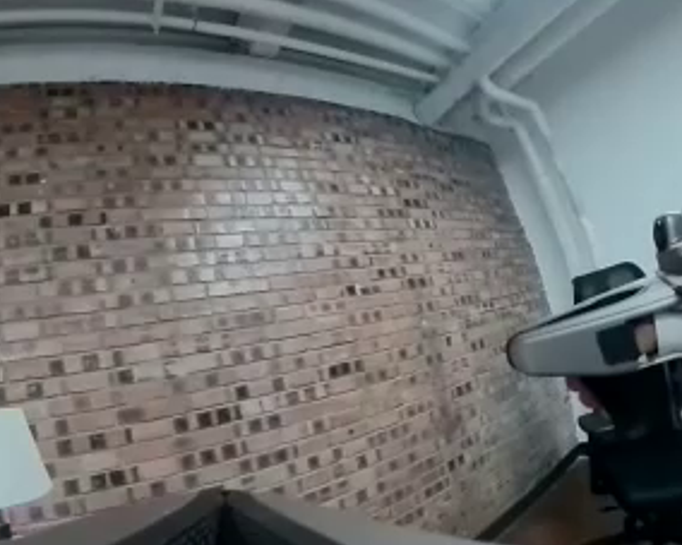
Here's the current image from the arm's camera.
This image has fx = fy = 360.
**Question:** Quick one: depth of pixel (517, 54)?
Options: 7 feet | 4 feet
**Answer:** 7 feet

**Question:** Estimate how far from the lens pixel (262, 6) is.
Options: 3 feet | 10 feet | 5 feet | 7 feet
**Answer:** 5 feet

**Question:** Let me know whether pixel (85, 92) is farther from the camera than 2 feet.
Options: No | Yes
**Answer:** Yes

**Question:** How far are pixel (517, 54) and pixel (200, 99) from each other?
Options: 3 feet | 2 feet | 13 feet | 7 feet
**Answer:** 7 feet

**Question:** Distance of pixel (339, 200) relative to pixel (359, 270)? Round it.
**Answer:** 1 foot.

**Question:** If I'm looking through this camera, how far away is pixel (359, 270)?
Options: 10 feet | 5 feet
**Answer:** 5 feet

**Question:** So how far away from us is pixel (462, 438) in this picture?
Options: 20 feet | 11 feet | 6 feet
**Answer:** 6 feet

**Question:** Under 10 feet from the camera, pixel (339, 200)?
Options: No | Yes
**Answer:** Yes

